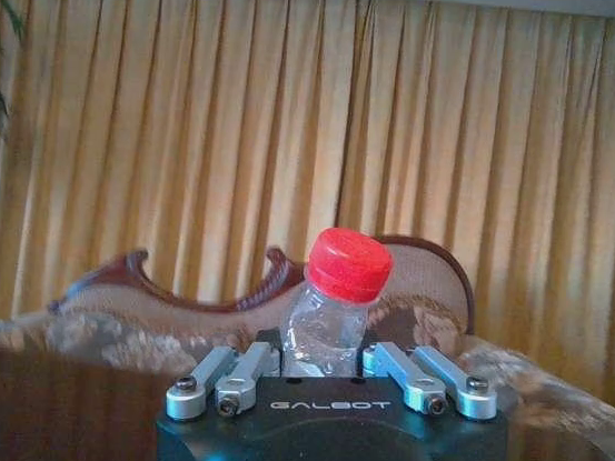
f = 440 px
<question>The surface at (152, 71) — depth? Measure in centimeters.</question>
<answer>233.5 cm.</answer>
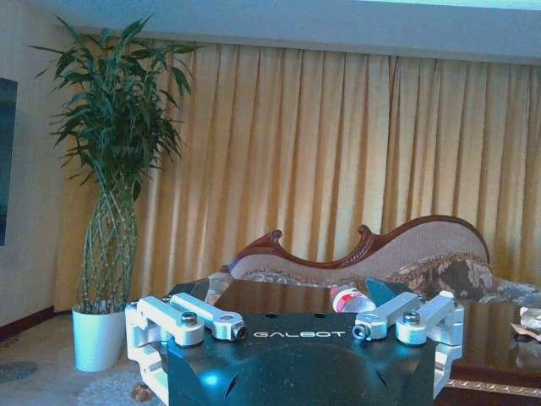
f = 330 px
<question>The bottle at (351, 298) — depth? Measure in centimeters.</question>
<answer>69.4 cm.</answer>
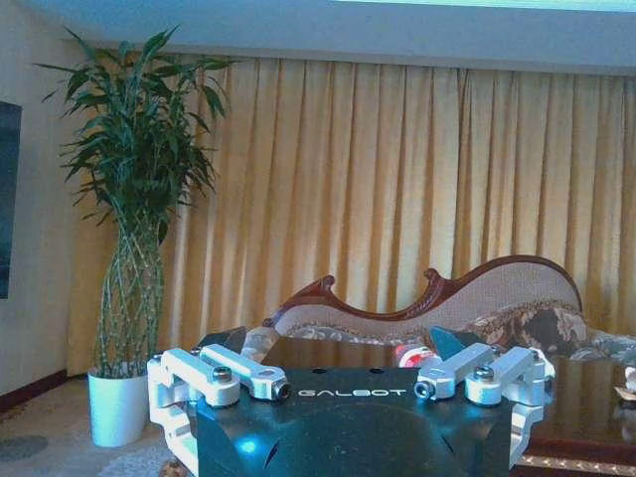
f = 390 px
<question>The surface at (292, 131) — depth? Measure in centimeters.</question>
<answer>271.7 cm.</answer>
